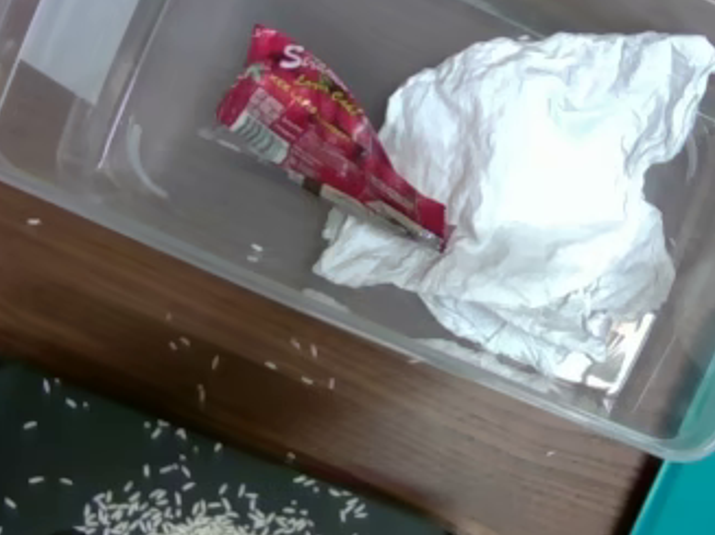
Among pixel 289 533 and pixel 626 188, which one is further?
pixel 289 533

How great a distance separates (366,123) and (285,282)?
0.299 ft

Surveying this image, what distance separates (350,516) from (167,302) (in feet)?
0.48

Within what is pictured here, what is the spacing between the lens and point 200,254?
322 millimetres

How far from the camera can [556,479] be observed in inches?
14.32

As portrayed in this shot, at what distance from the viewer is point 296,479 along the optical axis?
1.204ft

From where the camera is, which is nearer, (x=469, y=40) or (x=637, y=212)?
(x=637, y=212)

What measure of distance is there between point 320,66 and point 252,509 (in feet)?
0.74

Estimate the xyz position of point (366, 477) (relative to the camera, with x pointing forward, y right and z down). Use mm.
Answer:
(369, 5, 110)

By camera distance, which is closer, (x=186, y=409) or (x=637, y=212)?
(x=637, y=212)

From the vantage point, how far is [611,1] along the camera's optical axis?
1.056 feet

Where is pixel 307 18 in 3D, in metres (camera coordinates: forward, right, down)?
(0.377, -0.024, -0.126)

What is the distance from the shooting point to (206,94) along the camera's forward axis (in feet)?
1.23

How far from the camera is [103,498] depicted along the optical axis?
0.37 m

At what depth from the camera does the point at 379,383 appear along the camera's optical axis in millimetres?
371

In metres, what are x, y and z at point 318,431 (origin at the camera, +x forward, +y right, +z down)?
(0.371, -0.020, 0.086)

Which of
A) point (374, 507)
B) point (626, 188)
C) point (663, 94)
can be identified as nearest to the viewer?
point (663, 94)

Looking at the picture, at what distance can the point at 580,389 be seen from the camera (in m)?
0.36

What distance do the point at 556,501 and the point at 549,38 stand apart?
235mm

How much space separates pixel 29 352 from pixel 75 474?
2.62 inches

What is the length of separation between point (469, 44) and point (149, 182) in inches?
6.97

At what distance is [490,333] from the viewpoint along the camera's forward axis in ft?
1.15

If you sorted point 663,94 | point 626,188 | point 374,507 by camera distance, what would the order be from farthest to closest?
point 374,507, point 626,188, point 663,94
